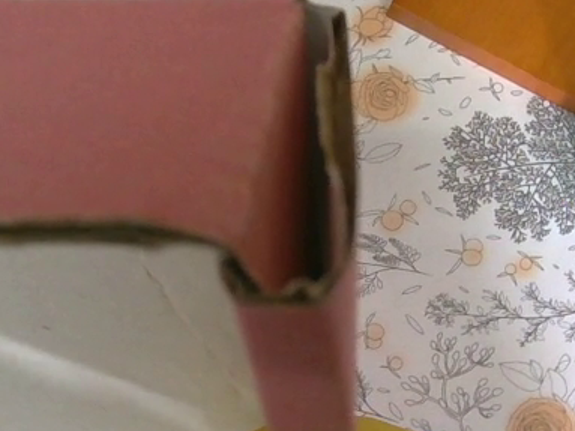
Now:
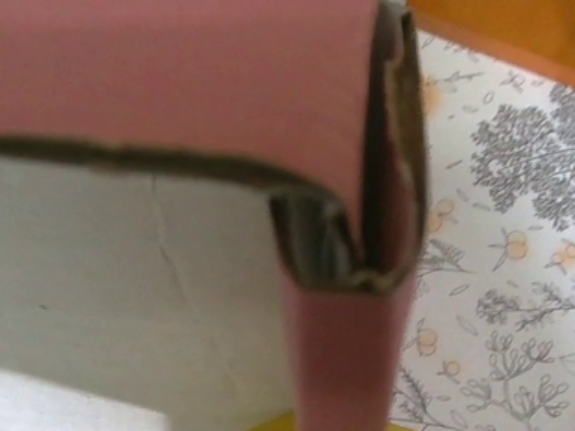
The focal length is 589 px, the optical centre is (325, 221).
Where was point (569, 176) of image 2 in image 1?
[534, 190]
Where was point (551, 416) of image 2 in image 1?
[483, 417]
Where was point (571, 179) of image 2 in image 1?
[535, 193]
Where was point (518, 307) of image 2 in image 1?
[466, 311]
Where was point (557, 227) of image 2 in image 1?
[515, 239]
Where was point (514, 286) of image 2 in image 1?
[465, 291]
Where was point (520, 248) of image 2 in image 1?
[475, 255]
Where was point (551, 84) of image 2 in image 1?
[529, 96]
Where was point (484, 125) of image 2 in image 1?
[457, 130]
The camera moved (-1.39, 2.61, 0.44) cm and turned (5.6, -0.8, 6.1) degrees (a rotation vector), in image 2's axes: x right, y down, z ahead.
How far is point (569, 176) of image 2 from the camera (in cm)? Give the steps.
Same point in image 1: (534, 190)
Lens distortion: small
Corrected for the turn = (534, 190) rotated by (-5.6, 0.8, -6.1) degrees = (541, 225)
Parallax in y = 225 - 176 = 49 px
Pixels from centre = 225 - 221 = 4 px
Depth = (focal length × move down - pixels from centre × move ahead) / parallax = (589 × 2.61 - 4 × 0.44) / 49 = (1537.29 - 1.76) / 49 = 1535.53 / 49 = 31.3 cm
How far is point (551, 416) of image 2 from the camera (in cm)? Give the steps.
Same point in image 1: (483, 417)
Lens distortion: small
Corrected for the turn = (483, 417) rotated by (-5.6, 0.8, -6.1) degrees = (522, 465)
Parallax in y = 465 - 416 = 49 px
Pixels from centre = 465 - 221 = 244 px
Depth = (focal length × move down - pixels from centre × move ahead) / parallax = (589 × 2.61 - 244 × 0.44) / 49 = (1537.29 - 107.36) / 49 = 1429.93 / 49 = 29.2 cm
